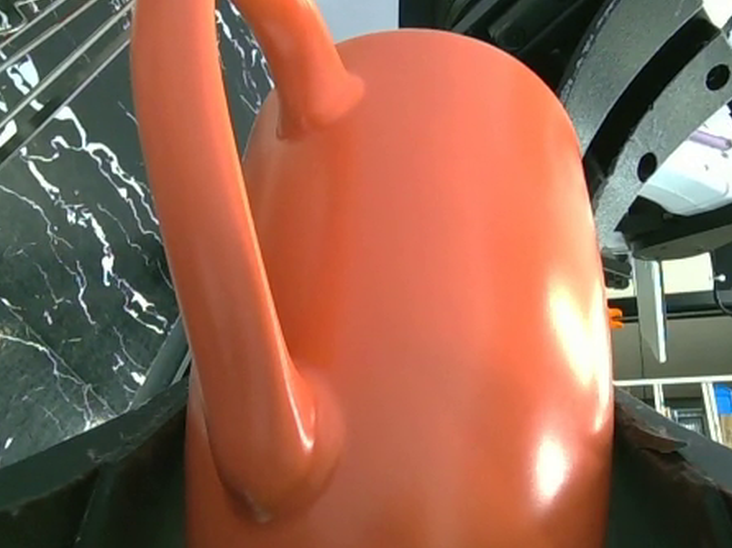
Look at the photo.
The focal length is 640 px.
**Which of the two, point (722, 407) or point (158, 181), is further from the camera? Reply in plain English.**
Ranking point (722, 407) and point (158, 181) by depth, the farther comes out as point (722, 407).

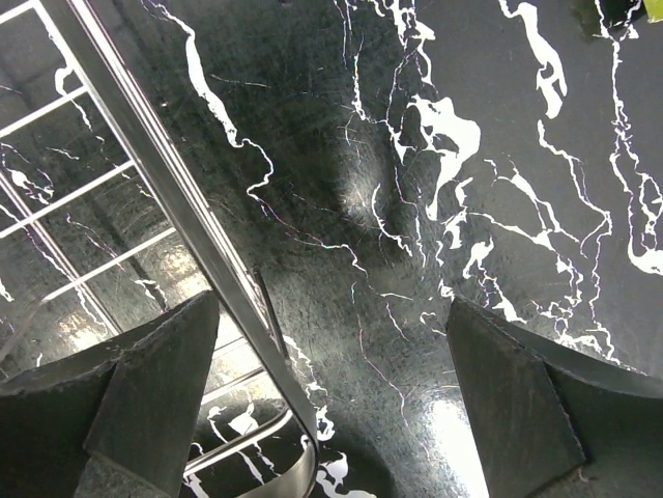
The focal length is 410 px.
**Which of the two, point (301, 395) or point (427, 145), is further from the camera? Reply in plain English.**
Ranking point (301, 395) and point (427, 145) by depth, the farther comes out as point (301, 395).

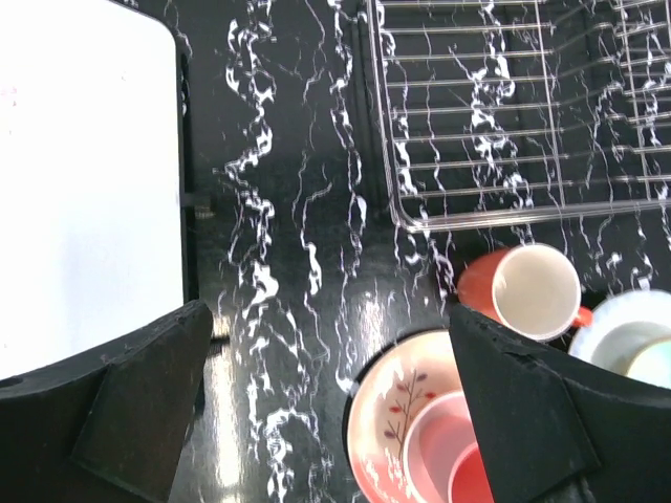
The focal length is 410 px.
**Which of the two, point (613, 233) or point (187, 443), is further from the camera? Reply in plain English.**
Ranking point (613, 233) and point (187, 443) by depth, the farther comes out as point (613, 233).

